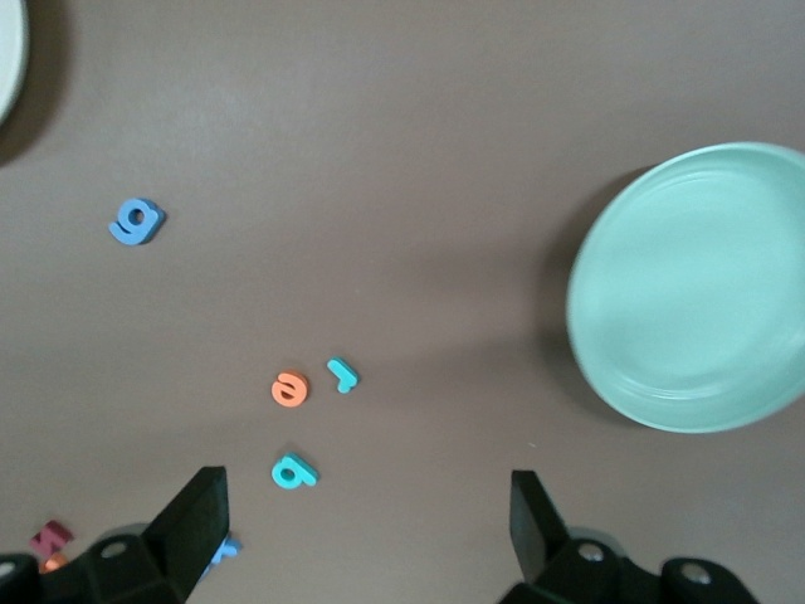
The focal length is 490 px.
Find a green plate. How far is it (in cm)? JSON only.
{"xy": [686, 295], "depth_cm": 34.5}
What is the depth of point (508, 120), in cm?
31.9
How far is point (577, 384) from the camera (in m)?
0.365
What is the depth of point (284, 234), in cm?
33.7
